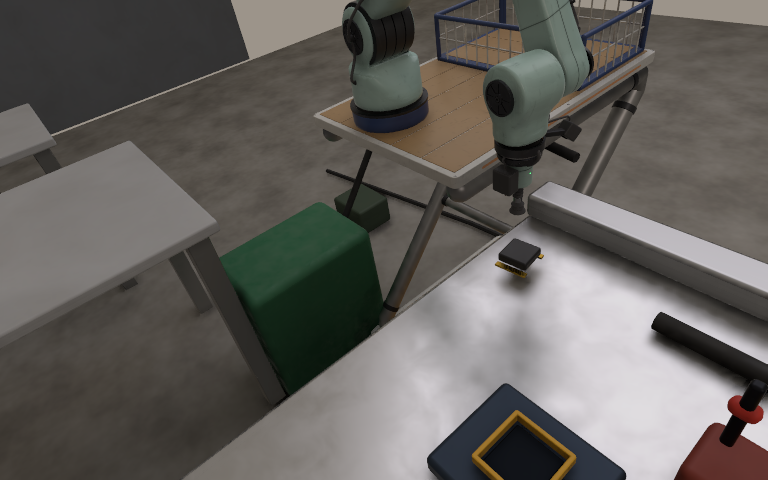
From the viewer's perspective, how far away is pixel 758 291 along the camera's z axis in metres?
0.655

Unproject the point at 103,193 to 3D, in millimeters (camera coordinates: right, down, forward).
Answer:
(-823, -136, 1413)

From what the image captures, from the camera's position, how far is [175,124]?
3820 millimetres

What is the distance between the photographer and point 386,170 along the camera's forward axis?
9.160 ft

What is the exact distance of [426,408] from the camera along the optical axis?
0.646 metres

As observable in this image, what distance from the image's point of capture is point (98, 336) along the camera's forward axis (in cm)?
208.0

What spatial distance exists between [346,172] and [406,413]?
2300mm

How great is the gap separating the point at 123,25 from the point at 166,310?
3.124m

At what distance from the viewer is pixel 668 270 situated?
0.744 m

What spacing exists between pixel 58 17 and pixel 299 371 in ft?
12.532

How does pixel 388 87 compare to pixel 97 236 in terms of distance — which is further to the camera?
pixel 97 236

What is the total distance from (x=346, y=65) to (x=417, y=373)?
402.1 cm

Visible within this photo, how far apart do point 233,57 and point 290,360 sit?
4.068 metres

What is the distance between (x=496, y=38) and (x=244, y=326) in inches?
43.50

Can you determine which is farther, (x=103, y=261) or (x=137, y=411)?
(x=137, y=411)

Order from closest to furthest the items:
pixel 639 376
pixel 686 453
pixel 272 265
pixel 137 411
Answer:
pixel 686 453
pixel 639 376
pixel 272 265
pixel 137 411

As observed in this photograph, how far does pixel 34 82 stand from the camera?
3.843m

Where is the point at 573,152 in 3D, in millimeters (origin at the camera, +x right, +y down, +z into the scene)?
(423, -195, 1074)

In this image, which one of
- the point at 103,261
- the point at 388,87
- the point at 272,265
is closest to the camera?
the point at 388,87

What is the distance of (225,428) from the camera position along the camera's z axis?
5.377 feet

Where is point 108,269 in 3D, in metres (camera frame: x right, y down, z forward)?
(-0.639, 0.068, 1.117)

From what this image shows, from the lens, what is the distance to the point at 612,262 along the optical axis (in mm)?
801

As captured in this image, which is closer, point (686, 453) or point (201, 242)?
point (686, 453)
